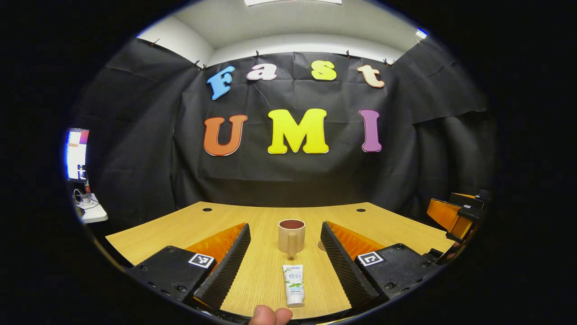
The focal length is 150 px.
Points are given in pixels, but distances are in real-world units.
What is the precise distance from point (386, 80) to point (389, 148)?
658 mm

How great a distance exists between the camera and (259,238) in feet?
1.293

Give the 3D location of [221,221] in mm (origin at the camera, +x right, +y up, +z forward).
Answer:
(-259, -250, 489)

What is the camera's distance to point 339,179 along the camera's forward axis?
770 mm

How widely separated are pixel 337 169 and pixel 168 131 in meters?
1.083

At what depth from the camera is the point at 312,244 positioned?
35.2cm

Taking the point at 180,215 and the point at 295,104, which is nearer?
the point at 180,215

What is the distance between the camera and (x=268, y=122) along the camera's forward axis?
0.780m

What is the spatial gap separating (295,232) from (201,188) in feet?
2.396

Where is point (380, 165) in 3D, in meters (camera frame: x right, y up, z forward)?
(0.568, 0.001, 0.739)

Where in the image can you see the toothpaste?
[294, 285]

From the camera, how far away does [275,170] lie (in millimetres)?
776

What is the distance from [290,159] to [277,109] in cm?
34.2

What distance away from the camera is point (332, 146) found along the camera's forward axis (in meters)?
0.774

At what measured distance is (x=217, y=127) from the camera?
778mm

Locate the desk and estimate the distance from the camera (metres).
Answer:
(180, 225), 0.385 metres

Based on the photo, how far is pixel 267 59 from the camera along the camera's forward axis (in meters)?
0.791

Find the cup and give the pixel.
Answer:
[291, 236]
